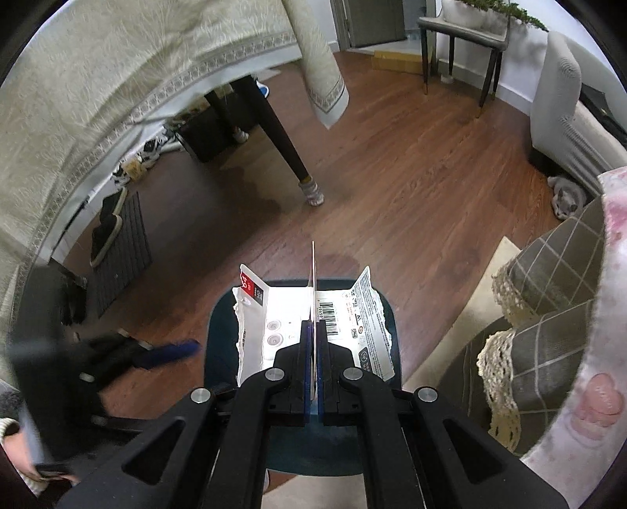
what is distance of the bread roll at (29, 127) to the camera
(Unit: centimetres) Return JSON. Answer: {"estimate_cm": null}
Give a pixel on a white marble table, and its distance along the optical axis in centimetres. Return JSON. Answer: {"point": null, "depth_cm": null}
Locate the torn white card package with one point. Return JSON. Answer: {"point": [352, 317]}
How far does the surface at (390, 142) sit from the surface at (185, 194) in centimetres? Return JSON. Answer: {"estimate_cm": 82.7}
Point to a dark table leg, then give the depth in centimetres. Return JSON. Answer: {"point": [289, 153], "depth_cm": 53.0}
